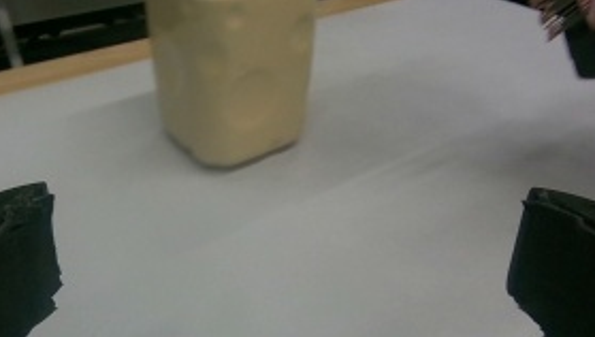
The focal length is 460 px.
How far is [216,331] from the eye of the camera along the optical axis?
0.201 m

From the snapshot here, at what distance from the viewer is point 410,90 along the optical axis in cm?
40.6

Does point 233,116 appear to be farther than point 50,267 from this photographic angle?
Yes

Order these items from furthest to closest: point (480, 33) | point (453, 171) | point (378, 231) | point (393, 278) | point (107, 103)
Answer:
point (480, 33), point (107, 103), point (453, 171), point (378, 231), point (393, 278)

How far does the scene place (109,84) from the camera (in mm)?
381

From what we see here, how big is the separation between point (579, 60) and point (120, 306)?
25.8cm

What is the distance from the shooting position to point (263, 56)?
0.848 feet

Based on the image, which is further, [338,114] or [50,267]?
[338,114]

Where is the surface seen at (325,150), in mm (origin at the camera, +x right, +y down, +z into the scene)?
(18, -12, 324)

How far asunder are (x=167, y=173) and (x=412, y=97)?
21.6cm

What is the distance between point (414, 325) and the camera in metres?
0.216

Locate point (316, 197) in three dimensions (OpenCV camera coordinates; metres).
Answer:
(0.011, 0.018, 0.283)

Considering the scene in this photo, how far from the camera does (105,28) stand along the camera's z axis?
202.7 cm

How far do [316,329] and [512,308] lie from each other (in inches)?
3.74

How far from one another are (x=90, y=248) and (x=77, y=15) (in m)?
1.640

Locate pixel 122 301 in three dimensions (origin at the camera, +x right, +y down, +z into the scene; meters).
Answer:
(-0.082, 0.063, 0.208)

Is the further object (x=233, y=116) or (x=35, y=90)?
(x=35, y=90)

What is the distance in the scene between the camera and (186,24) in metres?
0.241

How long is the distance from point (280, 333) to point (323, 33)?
0.369m

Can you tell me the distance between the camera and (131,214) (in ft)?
0.839

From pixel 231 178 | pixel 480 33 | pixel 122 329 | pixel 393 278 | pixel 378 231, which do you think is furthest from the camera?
pixel 480 33

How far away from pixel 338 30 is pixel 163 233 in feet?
1.110

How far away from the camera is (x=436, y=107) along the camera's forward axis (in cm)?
38.4
